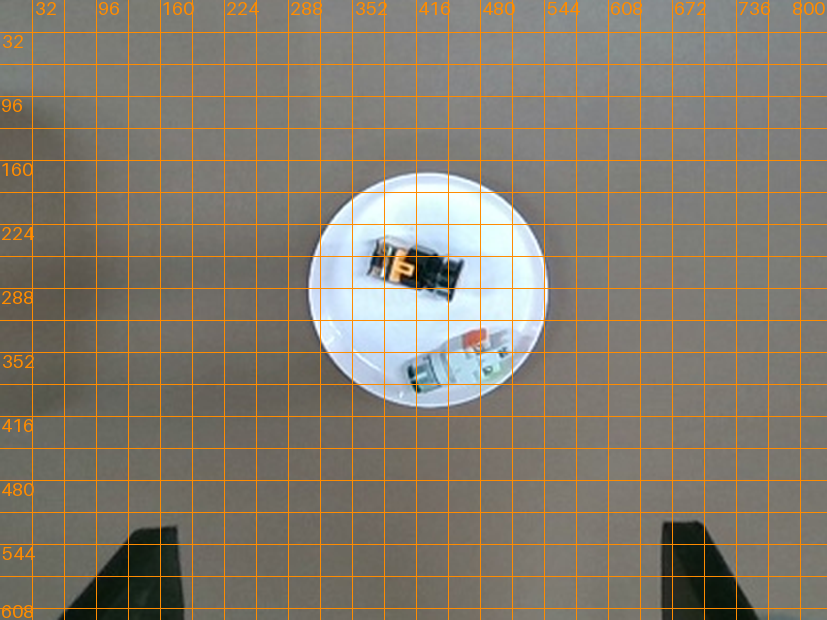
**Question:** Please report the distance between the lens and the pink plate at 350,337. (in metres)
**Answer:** 0.650 m

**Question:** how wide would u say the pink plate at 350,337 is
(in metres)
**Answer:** 0.186 m

